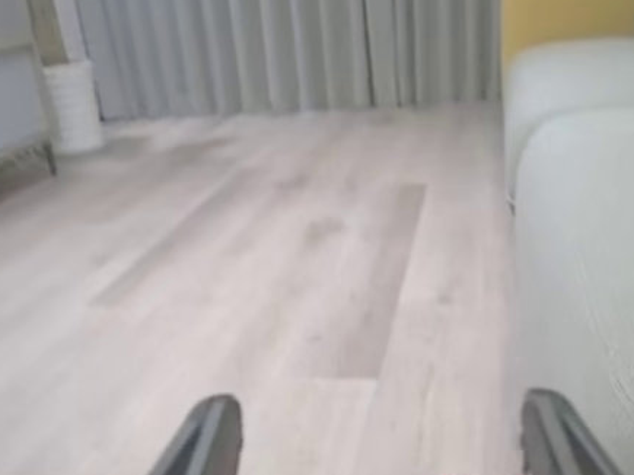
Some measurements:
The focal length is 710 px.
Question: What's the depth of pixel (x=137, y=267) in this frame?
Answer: around 6.2 feet

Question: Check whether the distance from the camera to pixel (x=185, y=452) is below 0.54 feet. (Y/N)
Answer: Y

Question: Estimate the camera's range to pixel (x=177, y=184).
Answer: around 8.8 feet

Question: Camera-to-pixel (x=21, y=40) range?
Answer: around 9.2 feet

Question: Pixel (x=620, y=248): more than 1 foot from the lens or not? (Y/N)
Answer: Y

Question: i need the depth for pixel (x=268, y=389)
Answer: around 4.1 feet

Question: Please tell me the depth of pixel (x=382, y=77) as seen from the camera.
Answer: around 12.2 feet

